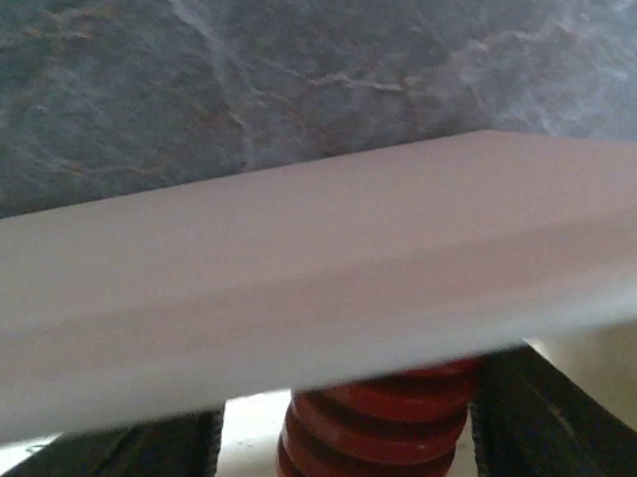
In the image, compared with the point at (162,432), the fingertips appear higher.
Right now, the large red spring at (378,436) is 2 centimeters from the gripper tips.
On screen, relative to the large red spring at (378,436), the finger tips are higher.
